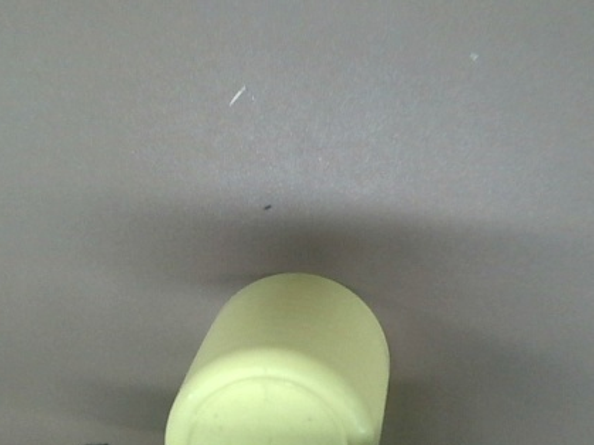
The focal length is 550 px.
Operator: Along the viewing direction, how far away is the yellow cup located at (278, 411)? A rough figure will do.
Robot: 136 millimetres.
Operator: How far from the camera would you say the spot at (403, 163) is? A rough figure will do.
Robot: 212 millimetres.
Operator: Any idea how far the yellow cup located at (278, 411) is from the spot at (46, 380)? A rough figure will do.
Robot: 139 millimetres.
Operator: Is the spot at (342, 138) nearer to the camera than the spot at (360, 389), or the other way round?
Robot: The spot at (360, 389).
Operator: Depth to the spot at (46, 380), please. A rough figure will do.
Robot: 229 millimetres.
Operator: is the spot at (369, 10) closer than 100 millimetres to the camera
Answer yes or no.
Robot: No.
